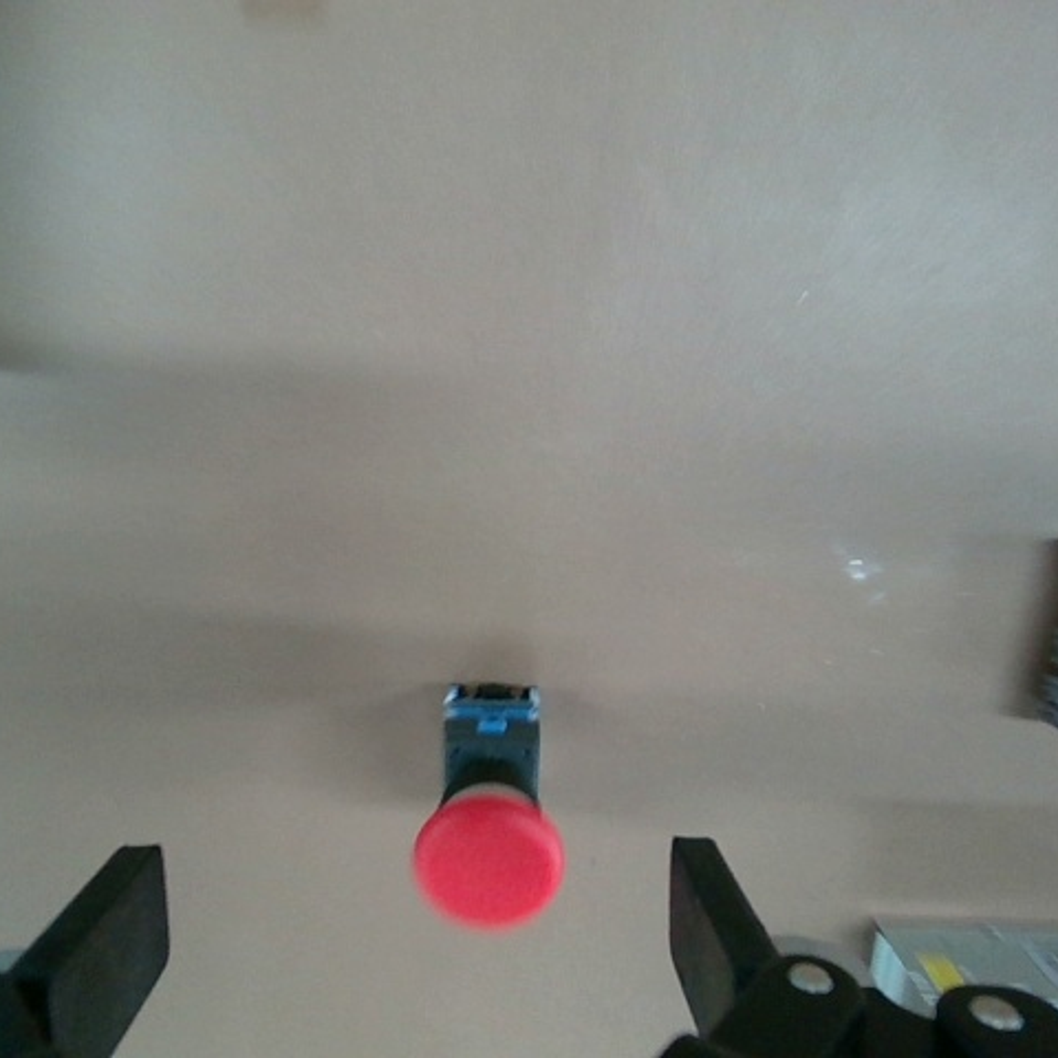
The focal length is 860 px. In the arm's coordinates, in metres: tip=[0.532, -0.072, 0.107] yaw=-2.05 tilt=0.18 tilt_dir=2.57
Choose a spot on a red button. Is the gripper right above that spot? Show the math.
Red button: at (490, 834)
Where the gripper would land: (450, 632)
Error right in the image ~ 0.013 m
Error up in the image ~ -0.026 m
Image right, in the arm's axes = (cos(yaw), sin(yaw)) = (cos(-2.05), sin(-2.05)) = (-0.461, -0.887)
Image up, in the arm's axes = (-sin(yaw), cos(yaw)) = (0.887, -0.461)
Move = error right * image right + error up * image up = 0.013 * (-0.461, -0.887) + (-0.026) * (0.887, -0.461) = (-0.029, 0.000) m
New position = tip + move = (0.532, -0.072) + (-0.029, 0.000) = (0.503, -0.072) m
Distance to move = sqrt((-0.029)**2 + 0.000**2) = 0.029 m
Lined up (within 0.02 m)? 0.029 >= 0.02, so no
